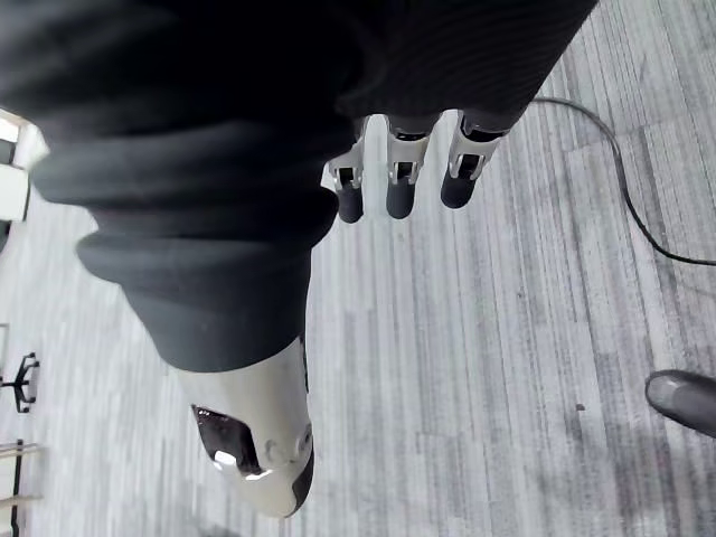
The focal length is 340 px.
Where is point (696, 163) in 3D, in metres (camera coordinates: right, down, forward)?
(0.458, -0.156, 0.436)

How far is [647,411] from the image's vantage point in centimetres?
43.3

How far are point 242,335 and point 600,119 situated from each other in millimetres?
665

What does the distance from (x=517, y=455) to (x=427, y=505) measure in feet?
0.608

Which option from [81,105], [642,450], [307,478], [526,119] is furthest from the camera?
[526,119]

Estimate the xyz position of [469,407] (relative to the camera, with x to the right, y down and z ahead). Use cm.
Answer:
(20.3, 21.3, 57.1)

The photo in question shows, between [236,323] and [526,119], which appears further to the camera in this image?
[526,119]

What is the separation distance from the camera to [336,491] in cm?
71.1

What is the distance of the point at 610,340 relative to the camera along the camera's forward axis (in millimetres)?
472

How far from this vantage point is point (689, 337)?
41.8 centimetres

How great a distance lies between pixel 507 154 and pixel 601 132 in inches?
5.37

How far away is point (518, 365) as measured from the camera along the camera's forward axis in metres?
0.536

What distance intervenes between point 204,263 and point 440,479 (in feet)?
2.145

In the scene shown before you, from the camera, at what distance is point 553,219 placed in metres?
0.536

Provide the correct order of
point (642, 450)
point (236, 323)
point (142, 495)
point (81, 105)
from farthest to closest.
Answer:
point (142, 495), point (642, 450), point (236, 323), point (81, 105)

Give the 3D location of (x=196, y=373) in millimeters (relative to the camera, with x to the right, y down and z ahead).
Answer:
(-31, 19, 69)

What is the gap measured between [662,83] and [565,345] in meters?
0.402

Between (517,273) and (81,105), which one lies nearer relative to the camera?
(81,105)

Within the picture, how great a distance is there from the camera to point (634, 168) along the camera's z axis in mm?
481

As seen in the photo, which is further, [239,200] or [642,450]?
[642,450]

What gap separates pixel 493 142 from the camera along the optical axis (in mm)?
122

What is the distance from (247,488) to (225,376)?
0.035 metres

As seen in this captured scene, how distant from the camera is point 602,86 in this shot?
523 mm
